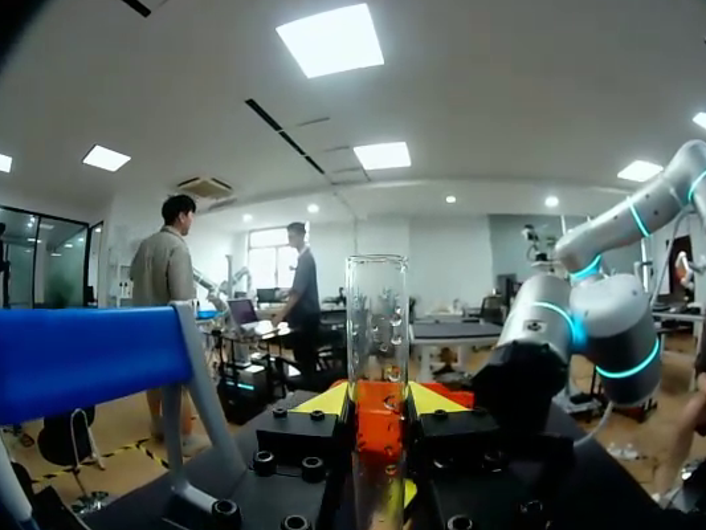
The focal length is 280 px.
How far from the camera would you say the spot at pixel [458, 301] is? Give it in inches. 149.9 in
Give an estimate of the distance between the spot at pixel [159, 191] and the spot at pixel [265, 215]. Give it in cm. 209.6 cm
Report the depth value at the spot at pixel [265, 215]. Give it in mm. 5112 mm
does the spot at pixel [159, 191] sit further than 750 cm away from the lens Nope
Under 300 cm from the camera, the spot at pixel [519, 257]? Nope
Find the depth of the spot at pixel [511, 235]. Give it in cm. 483.9 cm
